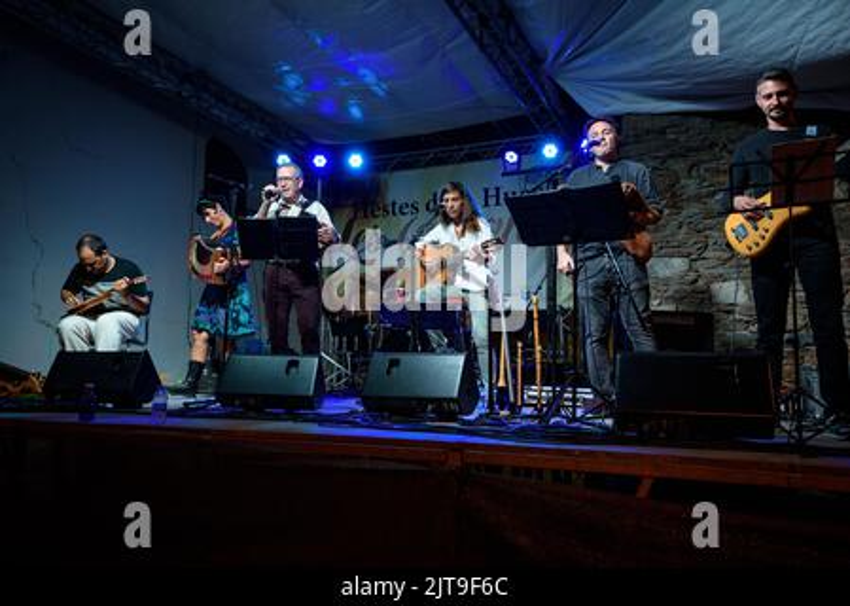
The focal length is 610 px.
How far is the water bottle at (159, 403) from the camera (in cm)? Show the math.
Edge pixels: (160, 385), (158, 421)
Real size ~ 20.4 cm
Size in the image = sqrt((160 - 158)**2 + (421 - 385)**2) = 36 px
Depth = focal length * real size / size in the image = 610 * 20.4 / 36 = 345.7 cm
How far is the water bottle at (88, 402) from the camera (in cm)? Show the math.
Edge pixels: (90, 382), (85, 421)
Real size ~ 22.4 cm
Size in the image = sqrt((90 - 85)**2 + (421 - 382)**2) = 39 px
Depth = focal length * real size / size in the image = 610 * 22.4 / 39 = 350.4 cm
